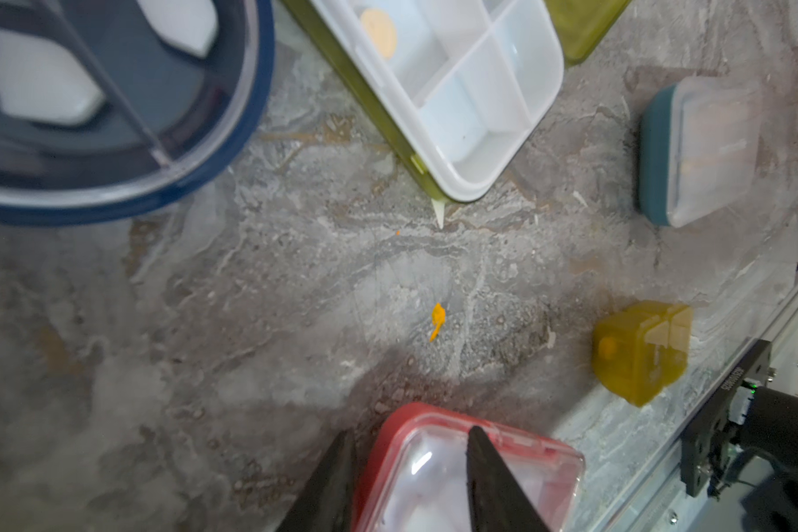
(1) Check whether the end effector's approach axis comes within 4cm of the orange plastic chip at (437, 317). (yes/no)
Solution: yes
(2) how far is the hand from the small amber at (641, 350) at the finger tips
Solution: 5.0in
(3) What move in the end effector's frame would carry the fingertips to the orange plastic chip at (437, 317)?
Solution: 0.4in right / 0.9in up / 1.2in forward
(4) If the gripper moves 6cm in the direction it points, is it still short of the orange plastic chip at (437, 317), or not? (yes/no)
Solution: no
